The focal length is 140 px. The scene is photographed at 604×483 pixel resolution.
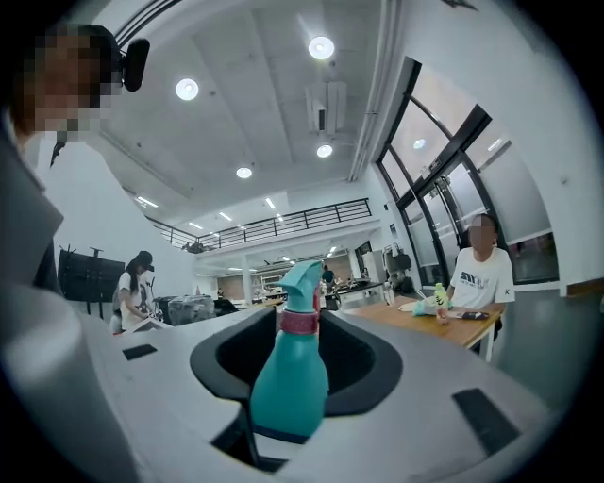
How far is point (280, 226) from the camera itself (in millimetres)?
5104

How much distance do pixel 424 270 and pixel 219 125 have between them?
244.35 inches

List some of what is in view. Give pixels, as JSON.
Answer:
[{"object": "bottle", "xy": [288, 377]}]

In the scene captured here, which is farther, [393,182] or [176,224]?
[176,224]

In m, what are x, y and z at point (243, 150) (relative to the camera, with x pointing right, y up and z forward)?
(-1.537, 2.441, 3.391)

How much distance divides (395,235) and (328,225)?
6.696 feet

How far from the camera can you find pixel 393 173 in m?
3.433

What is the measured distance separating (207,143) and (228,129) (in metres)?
0.713

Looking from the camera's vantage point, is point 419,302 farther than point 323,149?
No

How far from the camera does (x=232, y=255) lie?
191.24 inches

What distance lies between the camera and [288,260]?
5574mm

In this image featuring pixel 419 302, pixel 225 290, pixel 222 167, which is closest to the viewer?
pixel 419 302

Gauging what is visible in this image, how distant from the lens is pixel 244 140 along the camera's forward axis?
312.5cm

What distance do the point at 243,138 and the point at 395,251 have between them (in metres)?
4.926

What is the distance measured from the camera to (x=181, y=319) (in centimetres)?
164.4

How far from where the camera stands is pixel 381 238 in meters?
4.252

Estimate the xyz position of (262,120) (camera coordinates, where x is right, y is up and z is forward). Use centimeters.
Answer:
(-87.3, 286.7, 278.4)

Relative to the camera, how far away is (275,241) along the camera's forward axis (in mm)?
4804
